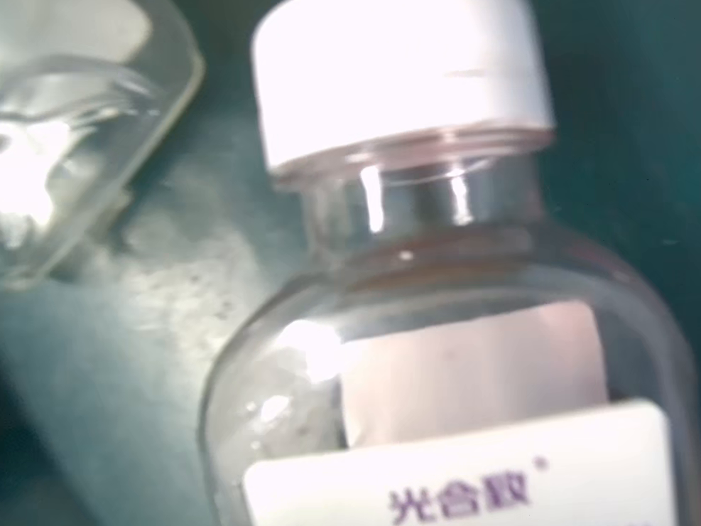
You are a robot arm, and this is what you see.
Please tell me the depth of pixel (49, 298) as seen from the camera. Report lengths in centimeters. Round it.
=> ~12 cm.
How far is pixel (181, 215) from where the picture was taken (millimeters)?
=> ~111 mm.
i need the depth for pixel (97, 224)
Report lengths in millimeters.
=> ~116 mm.
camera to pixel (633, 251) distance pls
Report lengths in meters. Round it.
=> ~0.08 m.
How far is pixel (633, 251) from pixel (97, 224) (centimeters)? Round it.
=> ~11 cm.
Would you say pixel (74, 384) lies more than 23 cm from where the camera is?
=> No.
